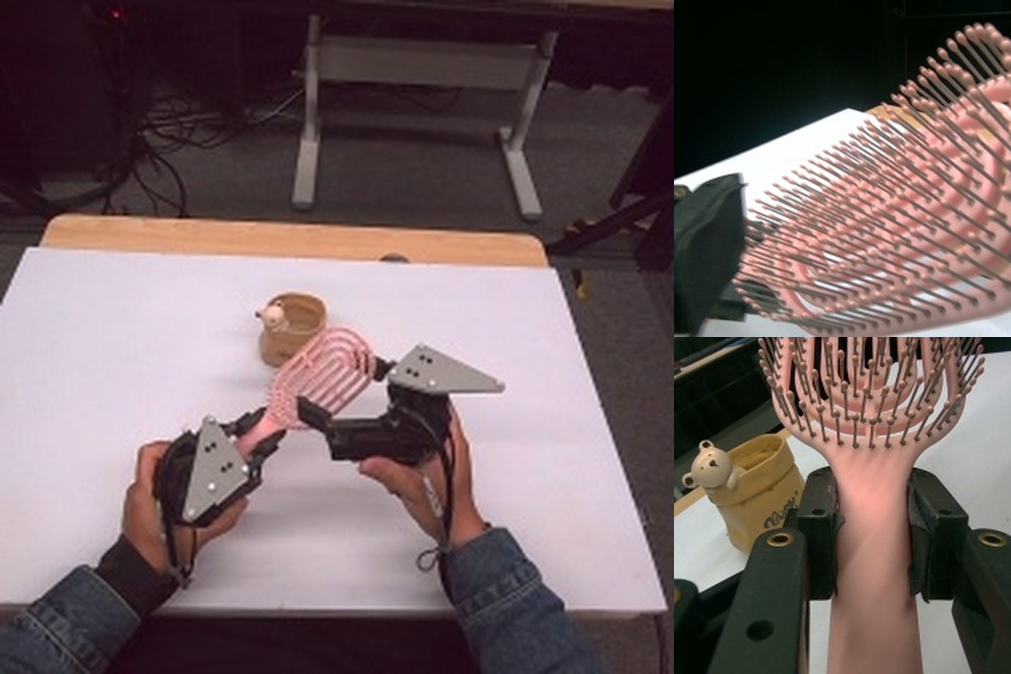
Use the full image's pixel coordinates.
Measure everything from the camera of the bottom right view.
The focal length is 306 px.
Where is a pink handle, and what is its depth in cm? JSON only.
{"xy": [873, 520], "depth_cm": 9.5}
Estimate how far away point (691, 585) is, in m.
0.064
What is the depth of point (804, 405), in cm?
9.8
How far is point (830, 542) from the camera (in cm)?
8.1
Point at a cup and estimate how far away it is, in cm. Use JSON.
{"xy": [756, 495], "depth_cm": 23.1}
